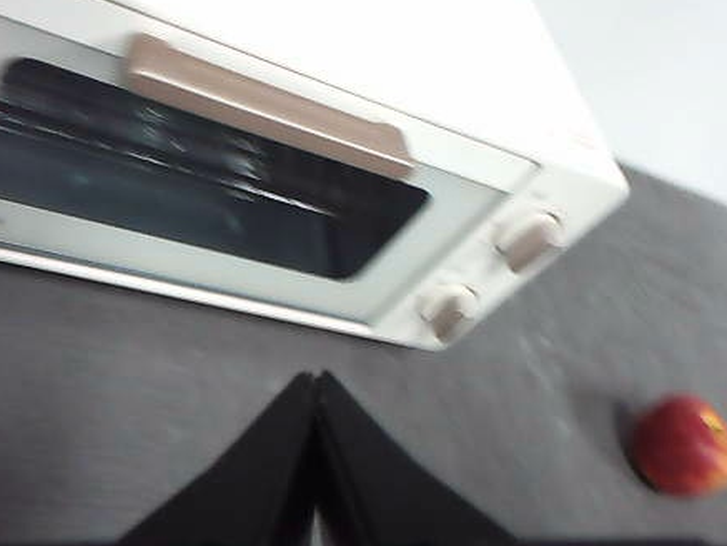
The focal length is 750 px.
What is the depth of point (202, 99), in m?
0.299
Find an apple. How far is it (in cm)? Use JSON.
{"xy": [687, 451], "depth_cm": 57.2}
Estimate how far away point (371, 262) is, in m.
0.443
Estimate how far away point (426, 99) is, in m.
0.361
